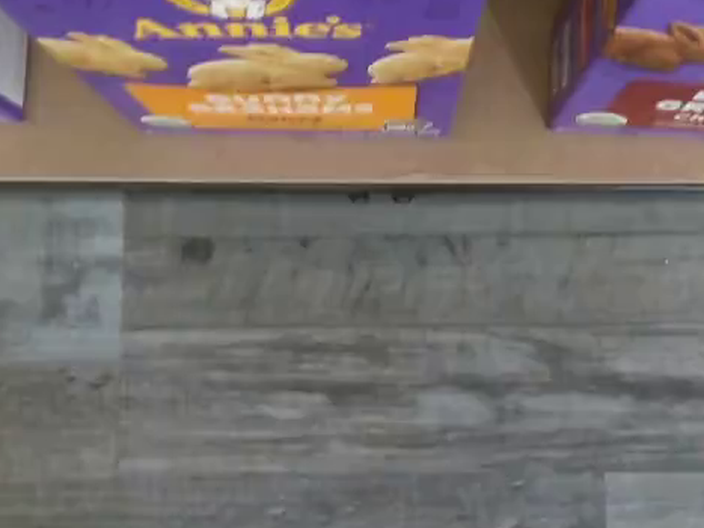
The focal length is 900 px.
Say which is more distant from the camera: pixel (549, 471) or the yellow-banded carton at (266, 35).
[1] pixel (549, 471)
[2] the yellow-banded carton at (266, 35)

1

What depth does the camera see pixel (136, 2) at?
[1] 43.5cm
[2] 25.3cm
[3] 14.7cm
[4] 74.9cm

2

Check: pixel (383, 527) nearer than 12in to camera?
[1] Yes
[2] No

2

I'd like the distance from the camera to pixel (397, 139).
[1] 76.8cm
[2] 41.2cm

2

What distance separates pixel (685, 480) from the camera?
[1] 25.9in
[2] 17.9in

2

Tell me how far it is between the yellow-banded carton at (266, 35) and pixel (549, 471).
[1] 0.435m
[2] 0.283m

2

